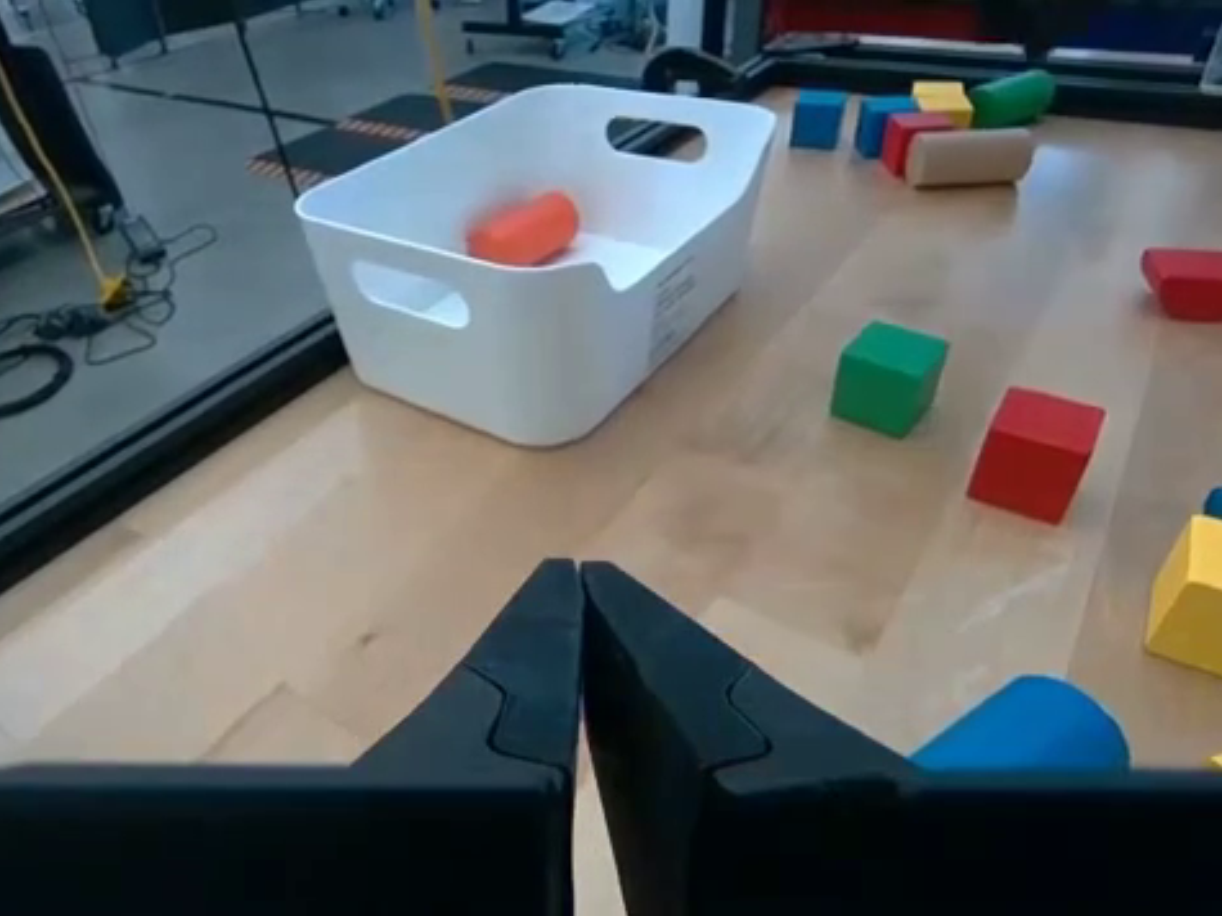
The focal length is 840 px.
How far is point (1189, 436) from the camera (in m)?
0.306
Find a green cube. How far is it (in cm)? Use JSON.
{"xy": [893, 356], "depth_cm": 31.0}
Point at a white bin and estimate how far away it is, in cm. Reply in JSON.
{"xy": [518, 351], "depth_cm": 30.1}
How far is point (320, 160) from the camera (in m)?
3.162
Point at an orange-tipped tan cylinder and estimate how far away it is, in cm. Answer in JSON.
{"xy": [958, 158], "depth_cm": 48.4}
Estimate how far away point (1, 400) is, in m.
2.028
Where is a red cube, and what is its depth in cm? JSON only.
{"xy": [1043, 430], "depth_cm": 26.9}
